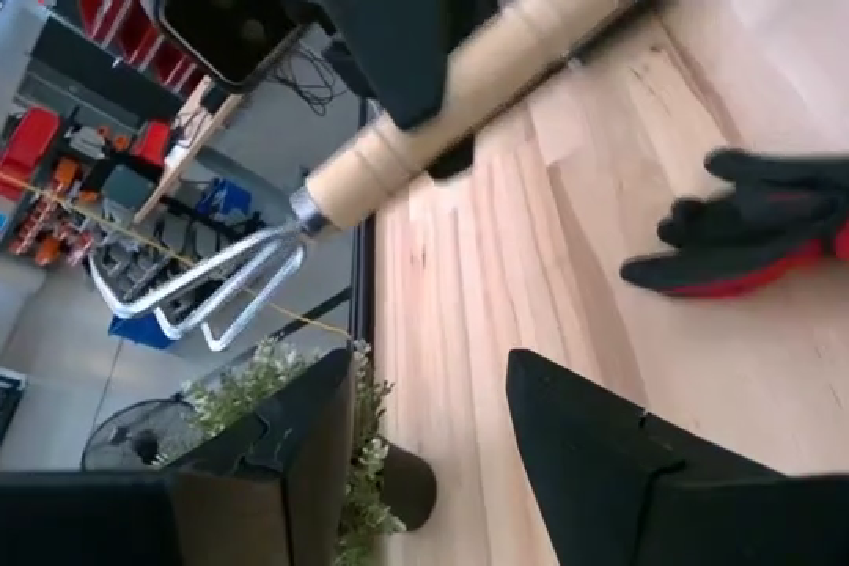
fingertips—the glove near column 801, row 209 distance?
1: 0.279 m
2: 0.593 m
1

